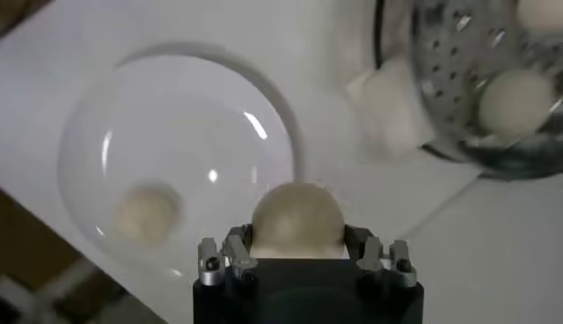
> Taking 0.5 meters as the threshold, is the spot at (113, 101) beyond it from the camera? (yes/no)
No
> For this image, determine the depth of the spot at (208, 309). [m] Just the number.
0.129
> From this vantage point, how far off is the spot at (280, 57), in m? Just the number.
0.402
> What's the range from the camera to the spot at (442, 49), in m? Just the number.
0.298
> Let me know the depth of the spot at (9, 126). [m] Just the number.
0.353
> nearer the camera? the spot at (335, 310) or the spot at (219, 155)
spot at (335, 310)
> How far is the spot at (208, 309) away from the spot at (442, 49), in m? Just the number.
0.319
